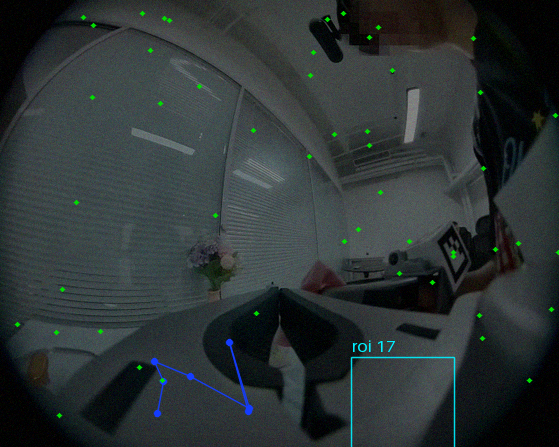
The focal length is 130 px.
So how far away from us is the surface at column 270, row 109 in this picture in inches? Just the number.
41.7

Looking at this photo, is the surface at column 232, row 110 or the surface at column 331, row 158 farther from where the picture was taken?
surface at column 331, row 158

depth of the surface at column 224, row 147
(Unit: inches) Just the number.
25.4

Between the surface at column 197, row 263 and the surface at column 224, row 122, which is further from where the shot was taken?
surface at column 224, row 122

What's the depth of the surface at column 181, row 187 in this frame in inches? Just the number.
18.0

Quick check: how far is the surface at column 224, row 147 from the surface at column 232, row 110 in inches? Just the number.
14.2

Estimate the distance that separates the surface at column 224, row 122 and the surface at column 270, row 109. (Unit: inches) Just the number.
27.5

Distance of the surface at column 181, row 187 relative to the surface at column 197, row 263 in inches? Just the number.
12.7

